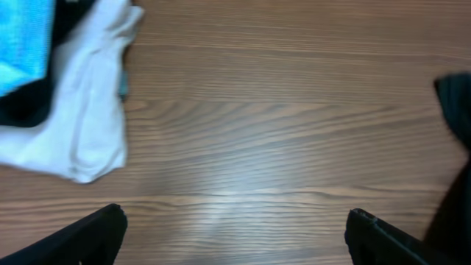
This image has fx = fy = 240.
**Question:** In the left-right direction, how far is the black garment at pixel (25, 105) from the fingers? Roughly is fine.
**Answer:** Approximately 8 inches to the left.

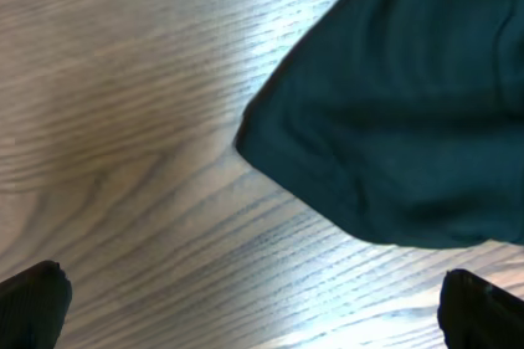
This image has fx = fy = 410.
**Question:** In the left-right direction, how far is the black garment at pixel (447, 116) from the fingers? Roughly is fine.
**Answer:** Approximately 4 inches to the right.

